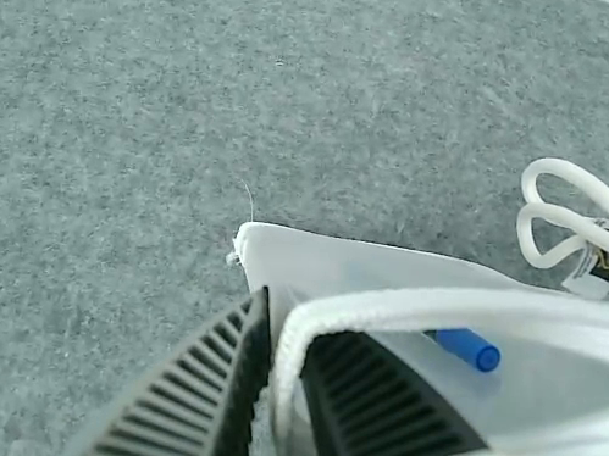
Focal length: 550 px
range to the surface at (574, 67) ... 452 mm
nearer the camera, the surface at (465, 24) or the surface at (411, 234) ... The surface at (411, 234)
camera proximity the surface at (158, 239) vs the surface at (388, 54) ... The surface at (158, 239)
